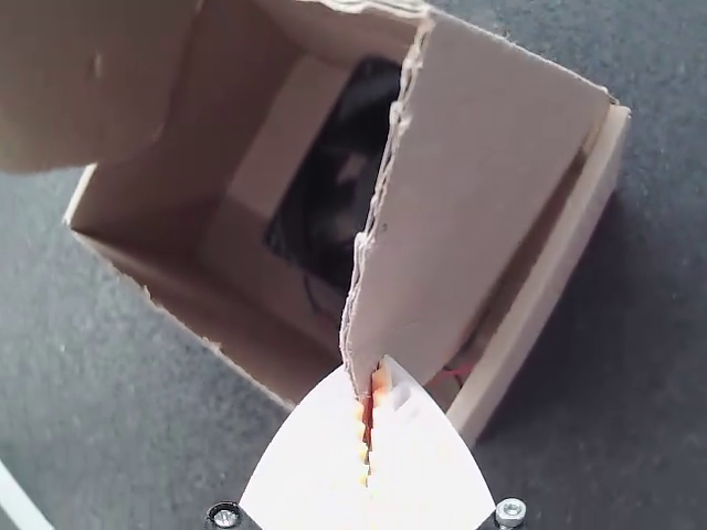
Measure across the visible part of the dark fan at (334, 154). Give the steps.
True span ~ 9.4 cm
Endpoints: (304, 272), (359, 62)
Span in the image = sqrt((359 - 304)**2 + (272 - 62)**2) = 217 px
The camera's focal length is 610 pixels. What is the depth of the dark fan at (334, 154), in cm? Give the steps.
Distance = focal length * true span / span in the image = 610 * 9.4 / 217 = 26.4 cm
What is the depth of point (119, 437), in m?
0.308
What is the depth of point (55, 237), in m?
0.346
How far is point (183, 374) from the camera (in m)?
0.297
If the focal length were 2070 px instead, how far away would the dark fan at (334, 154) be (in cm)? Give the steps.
Distance = focal length * true span / span in the image = 2070 * 9.4 / 217 = 89.7 cm
